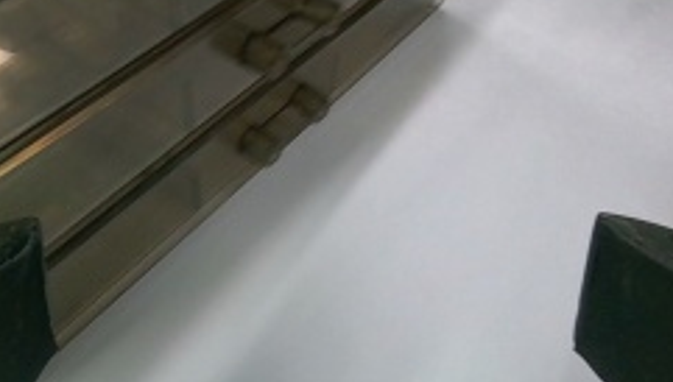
Input: what's the real distance the spot at pixel (54,96) to the box near (85,79)
Measure in inches. Leave out the unit.
Output: 0.3
Input: Find which of the spot at pixel (60,263) and the spot at pixel (54,96) lies farther from the camera.
Output: spot at pixel (60,263)
Input: Estimate how far the spot at pixel (46,216) lies from the spot at pixel (154,216) in the physical scene. Measure in inches. Leave out the unit.
Output: 1.7
Input: Quick one: the box near (85,79) nearer the lens than the spot at pixel (154,216)? Reply YES or NO.
Output: YES
Input: How far do you reckon the spot at pixel (428,269) is from the spot at pixel (375,255)? Measure in inches. Leave out the unit.
Output: 0.7
